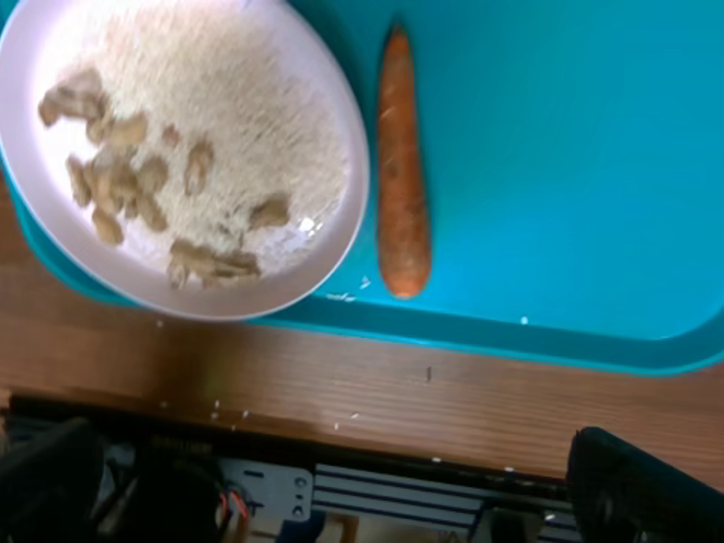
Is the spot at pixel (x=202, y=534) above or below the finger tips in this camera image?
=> The spot at pixel (x=202, y=534) appears below the finger tips in the camera image.
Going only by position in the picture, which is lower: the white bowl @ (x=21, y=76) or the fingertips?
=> In the picture, the fingertips appear lower than the white bowl @ (x=21, y=76).
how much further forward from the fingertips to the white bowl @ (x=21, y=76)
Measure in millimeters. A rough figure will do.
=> 176 millimeters along the approach axis.
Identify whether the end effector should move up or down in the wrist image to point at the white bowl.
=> Up, as the camera sees it.
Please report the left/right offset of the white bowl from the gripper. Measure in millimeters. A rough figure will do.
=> Estimate: 149 millimeters left.
